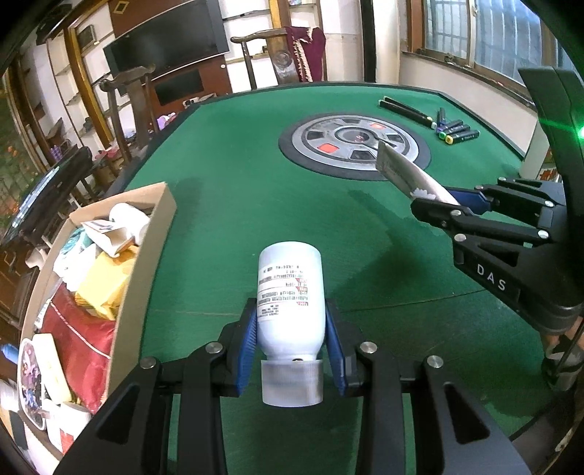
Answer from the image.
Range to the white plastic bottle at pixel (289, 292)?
around 98 mm
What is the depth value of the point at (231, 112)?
around 458 mm
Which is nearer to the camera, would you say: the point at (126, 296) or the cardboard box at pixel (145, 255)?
the point at (126, 296)
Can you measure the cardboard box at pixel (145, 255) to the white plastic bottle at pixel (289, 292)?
around 138 mm
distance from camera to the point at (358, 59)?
around 1601 mm
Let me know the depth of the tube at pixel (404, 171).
around 160 mm
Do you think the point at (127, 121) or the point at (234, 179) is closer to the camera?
the point at (234, 179)
